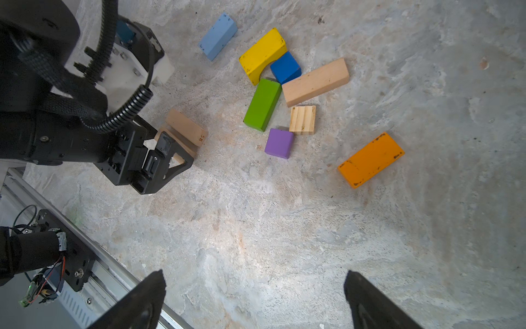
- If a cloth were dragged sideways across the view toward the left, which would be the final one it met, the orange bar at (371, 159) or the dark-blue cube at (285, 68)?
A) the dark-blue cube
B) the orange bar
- A) the dark-blue cube
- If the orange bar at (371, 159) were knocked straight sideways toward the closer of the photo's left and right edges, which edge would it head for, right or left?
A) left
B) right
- B) right
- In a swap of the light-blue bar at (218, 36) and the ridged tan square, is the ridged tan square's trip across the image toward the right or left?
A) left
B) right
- A) left
